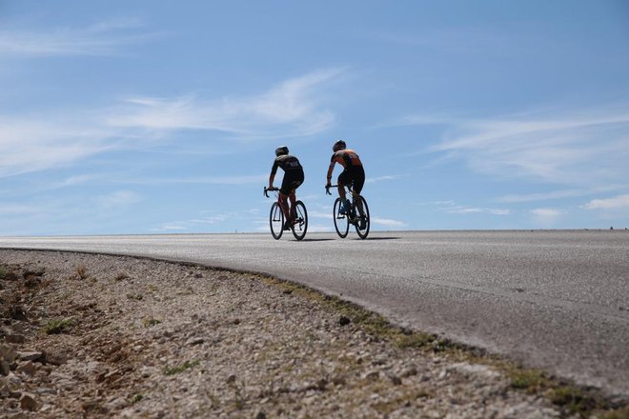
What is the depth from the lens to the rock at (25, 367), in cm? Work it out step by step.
Opposite edges: (16, 368), (37, 368)
Real span parallel to the image plane ~ 20.1 cm
Span in pixels = 37 - 16 = 21 px
Focal length ~ 640 px
Distance from the camera = focal length * real span / span in pixels = 640 * 20.1 / 21 = 612.6 cm
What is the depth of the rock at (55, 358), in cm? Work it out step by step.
Opposite edges: (43, 357), (66, 360)
Real span parallel to the image plane ~ 23.1 cm
Span in pixels = sqrt((66 - 43)**2 + (360 - 357)**2) = 23 px
Distance from the camera = focal length * real span / span in pixels = 640 * 23.1 / 23 = 642.8 cm
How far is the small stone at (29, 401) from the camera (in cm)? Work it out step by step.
Opposite edges: (19, 403), (37, 403)
Real span parallel to the image plane ~ 14.4 cm
Span in pixels = 37 - 19 = 18 px
Distance from the camera = focal length * real span / span in pixels = 640 * 14.4 / 18 = 512.0 cm
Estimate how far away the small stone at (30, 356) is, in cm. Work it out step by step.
Opposite edges: (17, 356), (44, 356)
Real span parallel to the image plane ~ 27.0 cm
Span in pixels = 44 - 17 = 27 px
Distance from the camera = focal length * real span / span in pixels = 640 * 27.0 / 27 = 640.0 cm
